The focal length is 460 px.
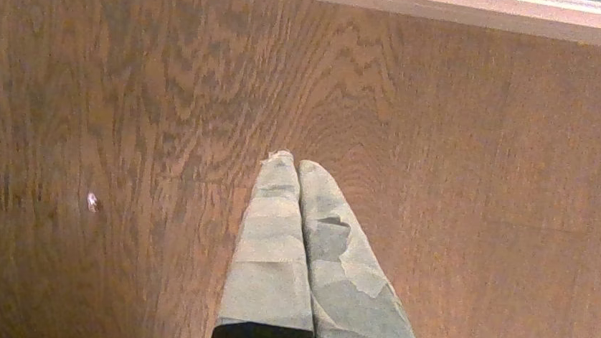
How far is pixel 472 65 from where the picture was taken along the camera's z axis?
0.566 meters

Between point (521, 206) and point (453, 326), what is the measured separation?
170mm

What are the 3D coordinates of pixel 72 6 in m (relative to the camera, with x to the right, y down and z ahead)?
(-0.255, -0.182, 0.501)

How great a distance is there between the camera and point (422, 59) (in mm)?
558

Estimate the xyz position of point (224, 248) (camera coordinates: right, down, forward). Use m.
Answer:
(-0.091, 0.096, 0.540)

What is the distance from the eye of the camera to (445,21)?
55.6cm

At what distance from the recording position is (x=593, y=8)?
48.1 cm

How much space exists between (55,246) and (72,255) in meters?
0.022

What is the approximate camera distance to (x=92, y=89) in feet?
1.675

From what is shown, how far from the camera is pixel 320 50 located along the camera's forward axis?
54.2 centimetres

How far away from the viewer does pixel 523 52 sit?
1.879ft

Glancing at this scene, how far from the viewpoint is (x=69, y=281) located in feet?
1.718

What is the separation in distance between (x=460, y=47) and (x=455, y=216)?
0.654 ft

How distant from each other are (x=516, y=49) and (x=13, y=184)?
0.609m

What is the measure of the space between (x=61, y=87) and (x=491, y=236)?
1.782 feet

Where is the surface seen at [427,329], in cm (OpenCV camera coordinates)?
(15.7, 20.1, 58.4)

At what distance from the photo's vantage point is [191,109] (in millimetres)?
528

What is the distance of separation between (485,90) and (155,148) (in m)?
0.393
